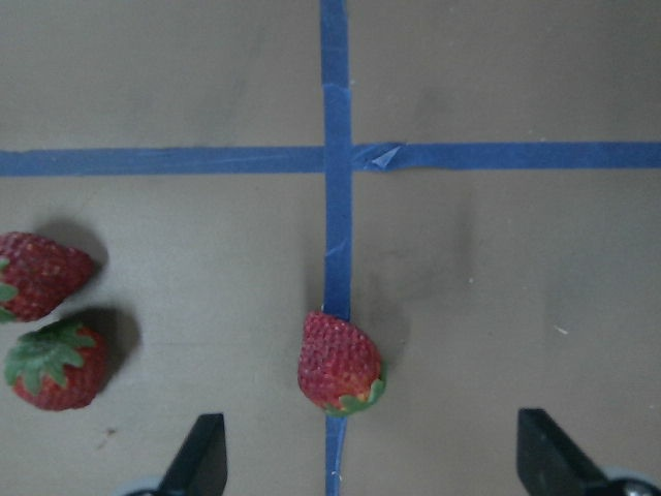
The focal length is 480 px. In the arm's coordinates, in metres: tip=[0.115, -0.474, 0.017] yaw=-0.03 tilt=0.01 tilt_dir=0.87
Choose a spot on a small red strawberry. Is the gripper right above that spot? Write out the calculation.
Small red strawberry: pixel (56, 362)
Going straight down, the gripper lands at: (366, 412)
Gap right in the picture ≈ -0.107 m
Gap up in the picture ≈ 0.022 m
Picture right, in the arm's axes = (cos(yaw), sin(yaw)) = (cos(-0.03), sin(-0.03)) = (1.000, -0.030)
Picture up, in the arm's axes = (-sin(yaw), cos(yaw)) = (0.030, 1.000)
Move = gap right × picture right + gap up × picture up = -0.107 × (1.000, -0.030) + 0.022 × (0.030, 1.000) = (-0.106, 0.025) m
Goal = tip + move = (0.115, -0.474) + (-0.106, 0.025) = (0.009, -0.449) m
Distance to move = √((-0.106)² + 0.025²) = 0.109 m
Lined up (within 0.02 m)? 0.109 ≥ 0.02, so no
